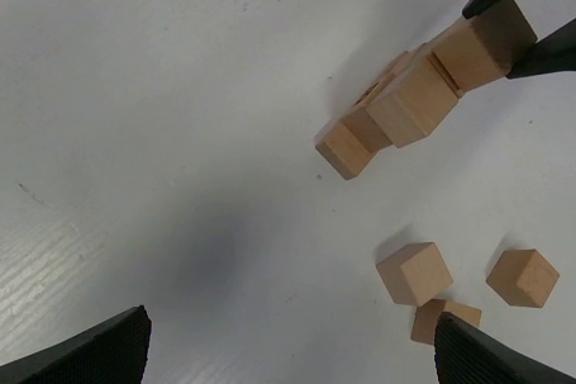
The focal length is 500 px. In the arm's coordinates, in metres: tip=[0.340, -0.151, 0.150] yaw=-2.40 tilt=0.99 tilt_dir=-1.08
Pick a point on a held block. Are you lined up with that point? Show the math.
Held block: pixel (484, 48)
Where the gripper would land, going straight down: (211, 304)
Gap right in the image: about 0.105 m
Gap up in the image: about 0.121 m
Image right, in the arm's axes = (cos(yaw), sin(yaw)) = (cos(-2.40), sin(-2.40)) = (-0.737, -0.675)
Image up, in the arm's axes = (-sin(yaw), cos(yaw)) = (0.675, -0.737)
Move = gap right * image right + gap up * image up = 0.105 * (-0.737, -0.675) + 0.121 * (0.675, -0.737) = (0.004, -0.160) m
Target = tip + move = (0.340, -0.151) + (0.004, -0.160) = (0.344, -0.311) m
Length of the move = sqrt(0.004^2 + (-0.160)^2) = 0.160 m
Lined up (within 0.02 m)? 0.160 >= 0.02, so no
